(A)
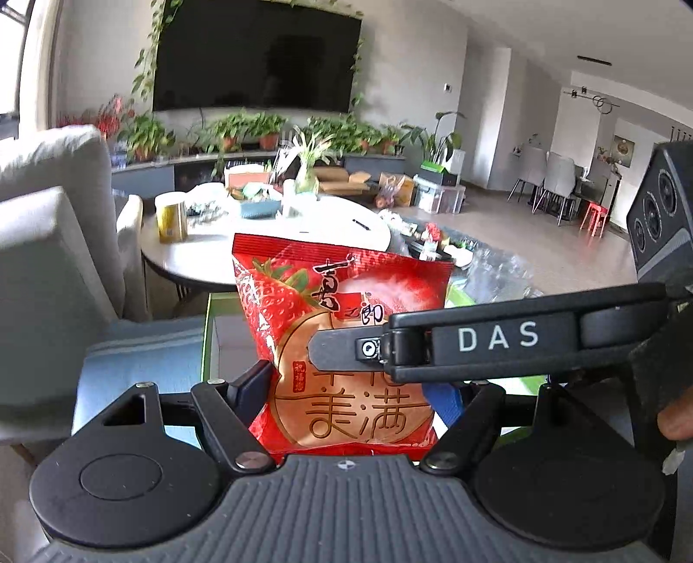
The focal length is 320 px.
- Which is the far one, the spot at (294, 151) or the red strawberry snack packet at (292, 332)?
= spot at (294, 151)
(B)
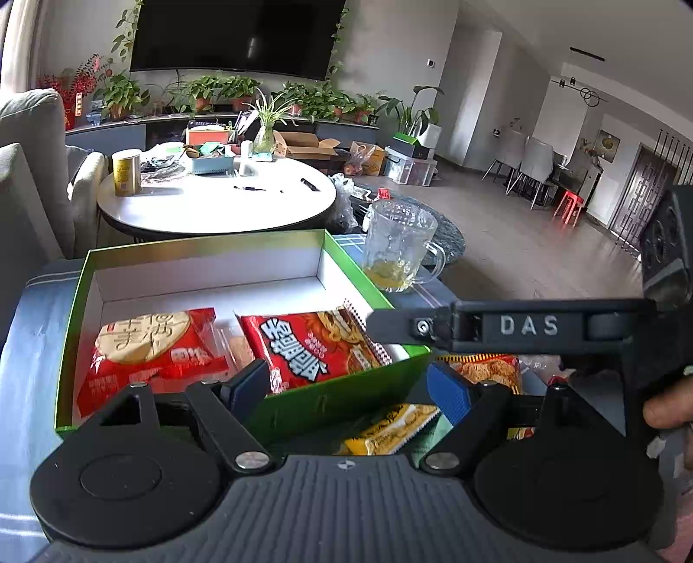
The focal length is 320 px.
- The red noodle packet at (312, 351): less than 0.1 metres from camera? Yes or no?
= No
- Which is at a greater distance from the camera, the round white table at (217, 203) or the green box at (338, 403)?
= round white table
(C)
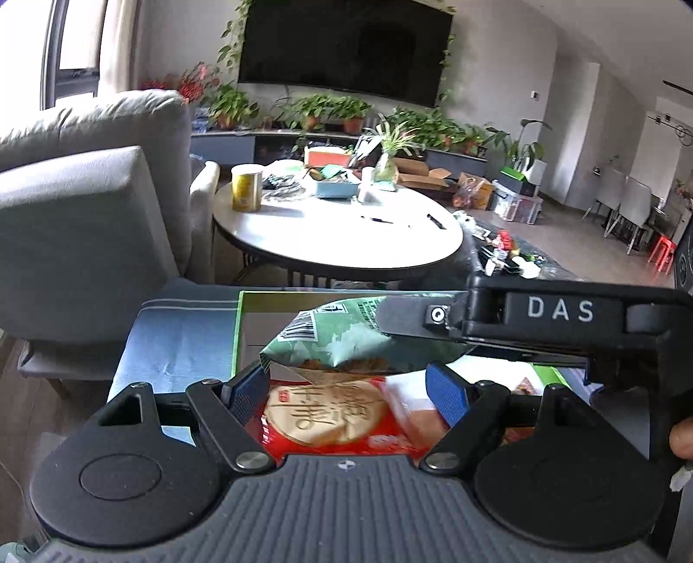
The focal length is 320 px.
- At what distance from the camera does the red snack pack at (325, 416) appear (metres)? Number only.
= 0.20
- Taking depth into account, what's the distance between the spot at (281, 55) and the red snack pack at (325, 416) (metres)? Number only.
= 2.43
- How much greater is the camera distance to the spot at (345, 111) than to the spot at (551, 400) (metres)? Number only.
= 2.05
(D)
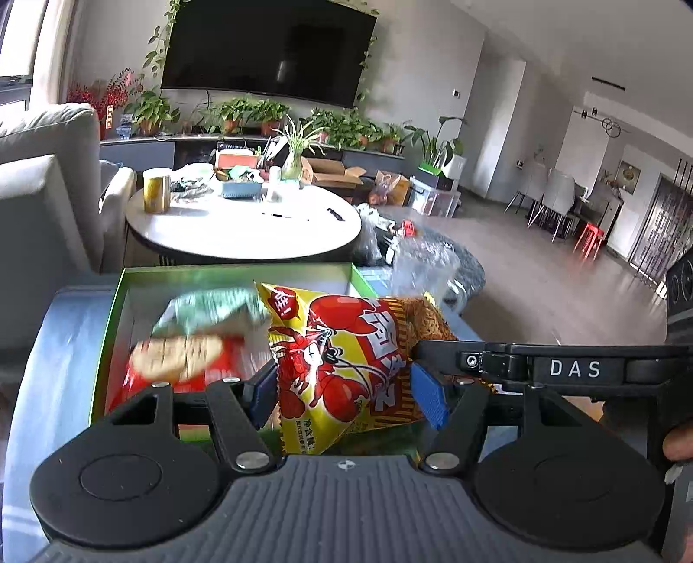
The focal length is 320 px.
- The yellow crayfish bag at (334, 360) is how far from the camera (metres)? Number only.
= 0.14
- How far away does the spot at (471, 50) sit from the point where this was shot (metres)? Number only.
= 2.66
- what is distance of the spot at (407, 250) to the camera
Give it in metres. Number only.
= 0.40
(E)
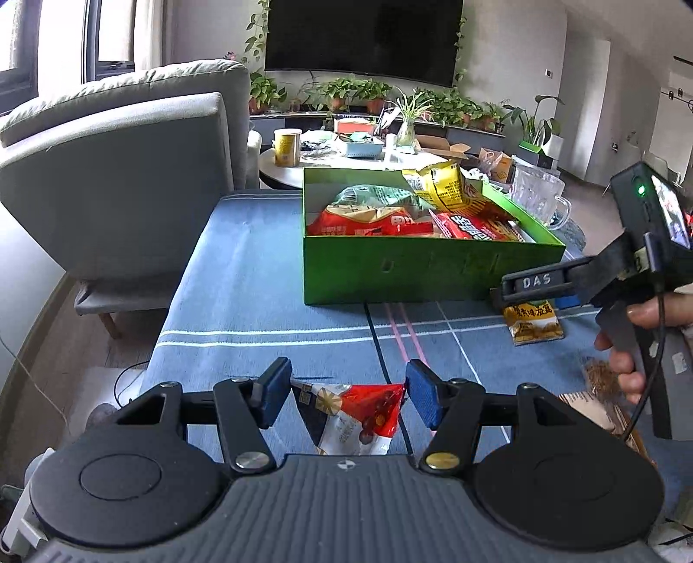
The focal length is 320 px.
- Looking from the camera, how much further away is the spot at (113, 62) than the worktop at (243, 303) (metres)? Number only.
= 0.93
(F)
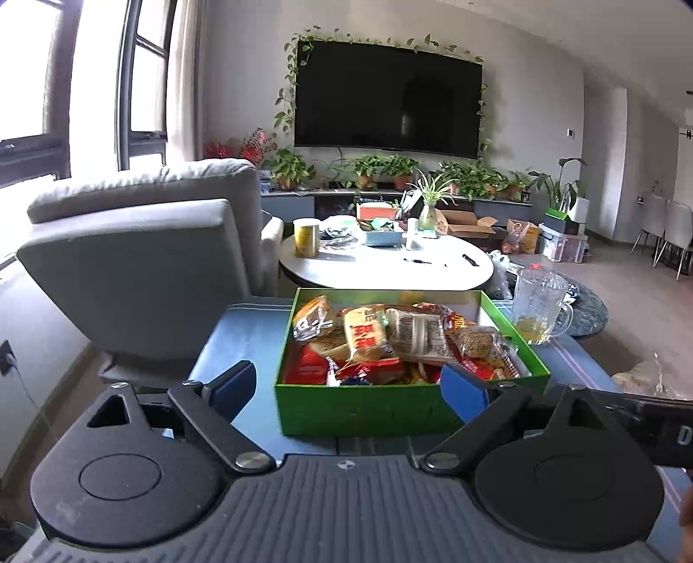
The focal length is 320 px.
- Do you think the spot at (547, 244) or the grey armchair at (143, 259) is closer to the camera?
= grey armchair at (143, 259)
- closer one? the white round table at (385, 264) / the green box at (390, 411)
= green box
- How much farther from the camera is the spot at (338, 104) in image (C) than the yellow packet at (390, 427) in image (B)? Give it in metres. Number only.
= 1.87
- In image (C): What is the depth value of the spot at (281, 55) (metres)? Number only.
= 1.83
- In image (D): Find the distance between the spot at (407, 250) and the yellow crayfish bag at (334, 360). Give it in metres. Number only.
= 0.29
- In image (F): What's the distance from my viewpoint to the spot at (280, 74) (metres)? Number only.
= 2.10
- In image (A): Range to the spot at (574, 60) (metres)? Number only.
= 2.84
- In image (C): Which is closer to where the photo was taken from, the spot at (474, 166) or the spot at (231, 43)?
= spot at (231, 43)
